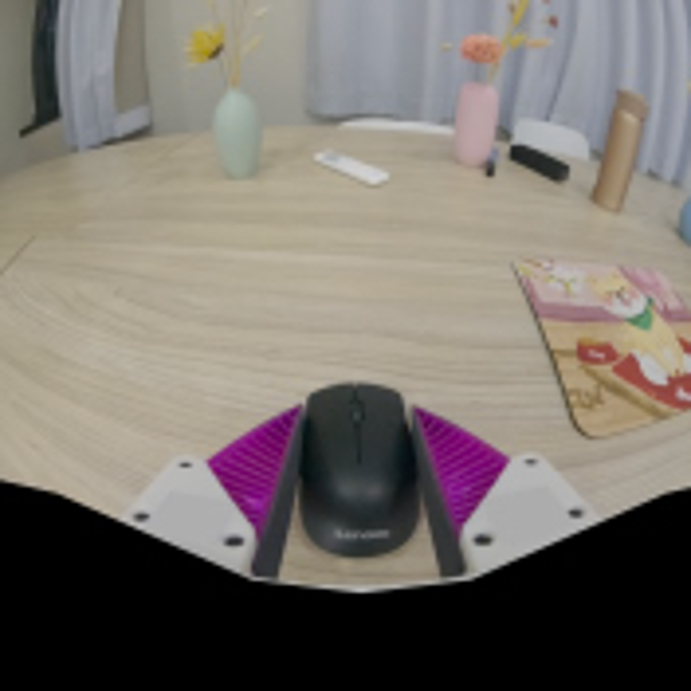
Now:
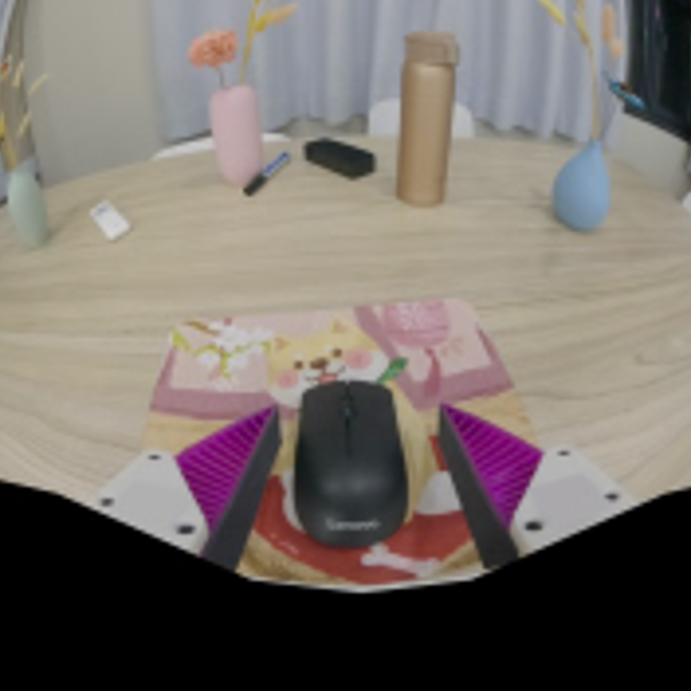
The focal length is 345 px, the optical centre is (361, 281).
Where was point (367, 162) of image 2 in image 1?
[564, 172]
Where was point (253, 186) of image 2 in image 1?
[492, 170]
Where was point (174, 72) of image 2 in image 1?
[337, 53]
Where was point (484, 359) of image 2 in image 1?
[679, 304]
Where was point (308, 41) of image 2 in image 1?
hidden
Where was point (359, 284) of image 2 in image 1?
[609, 254]
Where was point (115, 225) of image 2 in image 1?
[370, 173]
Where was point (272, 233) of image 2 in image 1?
[533, 209]
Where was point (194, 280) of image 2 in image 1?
[499, 231]
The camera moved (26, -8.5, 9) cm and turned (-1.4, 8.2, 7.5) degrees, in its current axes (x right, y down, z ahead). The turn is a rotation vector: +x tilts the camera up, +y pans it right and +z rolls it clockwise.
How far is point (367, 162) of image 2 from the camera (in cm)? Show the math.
Match in image 1: (564, 172)
Lens distortion: too large to triangulate
Estimated depth ≈ 47.6 cm
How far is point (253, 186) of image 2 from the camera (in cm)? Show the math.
Match in image 1: (492, 170)
Lens distortion: too large to triangulate
Estimated depth ≈ 44.3 cm
